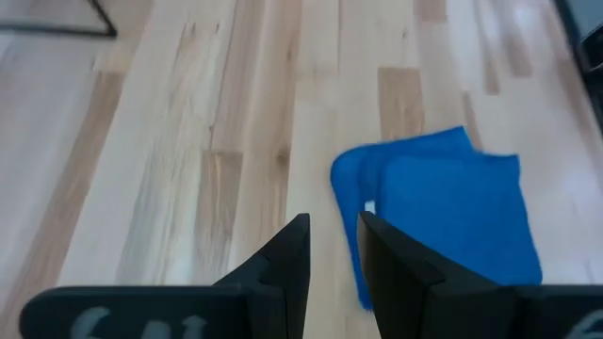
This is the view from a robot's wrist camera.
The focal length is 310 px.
Robot, is the folded blue cloth at (443, 217) under 30 cm from your finger tips?
Yep
